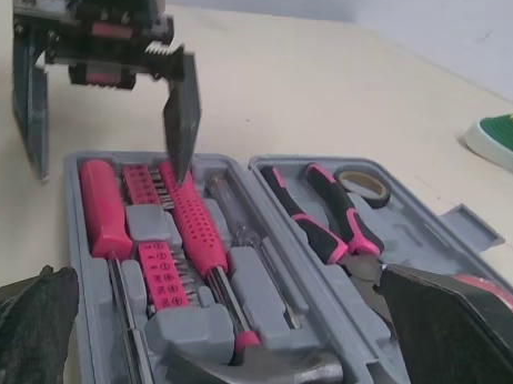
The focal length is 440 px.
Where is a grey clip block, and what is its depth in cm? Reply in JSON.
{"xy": [202, 332], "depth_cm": 19.6}
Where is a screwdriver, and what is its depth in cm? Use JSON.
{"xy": [110, 243], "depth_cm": 22.7}
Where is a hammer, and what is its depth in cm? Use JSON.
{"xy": [261, 377], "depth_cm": 18.1}
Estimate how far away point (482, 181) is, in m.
0.422
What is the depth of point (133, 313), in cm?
20.6
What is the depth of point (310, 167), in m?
0.329
